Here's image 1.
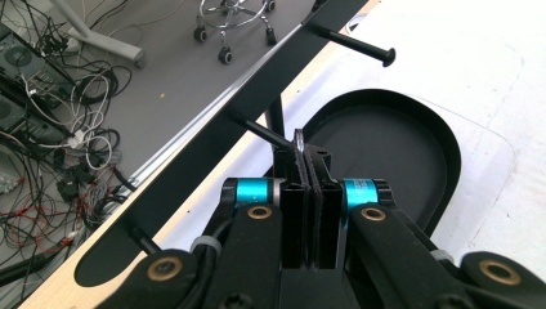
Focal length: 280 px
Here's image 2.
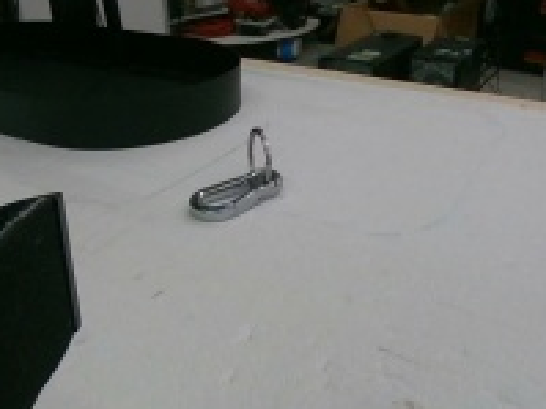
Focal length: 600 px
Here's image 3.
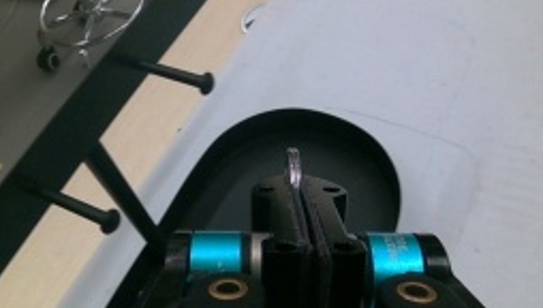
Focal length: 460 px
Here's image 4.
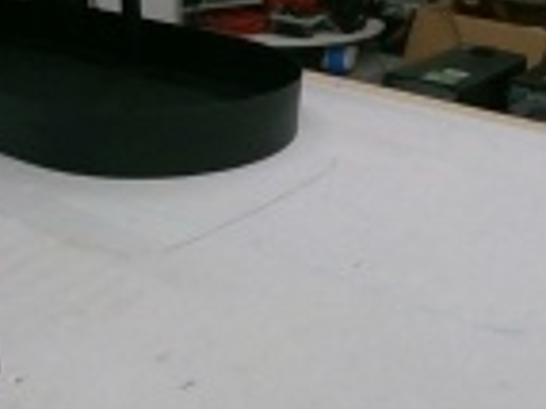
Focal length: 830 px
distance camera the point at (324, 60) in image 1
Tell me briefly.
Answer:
Approximately 37.7 cm.
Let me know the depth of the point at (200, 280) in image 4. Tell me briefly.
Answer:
Roughly 27.2 cm.
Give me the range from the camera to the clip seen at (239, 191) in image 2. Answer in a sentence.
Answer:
Its depth is about 28.1 cm.
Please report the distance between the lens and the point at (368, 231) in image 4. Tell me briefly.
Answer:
31.1 cm or so.
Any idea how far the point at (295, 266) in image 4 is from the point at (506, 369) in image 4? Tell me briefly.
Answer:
Best guess: 8.2 cm.
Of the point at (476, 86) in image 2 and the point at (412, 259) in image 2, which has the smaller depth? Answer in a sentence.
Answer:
The point at (412, 259) in image 2 is closer to the camera.
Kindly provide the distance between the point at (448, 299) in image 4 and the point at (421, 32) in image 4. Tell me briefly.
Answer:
246.9 cm or so.
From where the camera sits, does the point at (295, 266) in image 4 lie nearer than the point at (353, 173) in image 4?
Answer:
yes
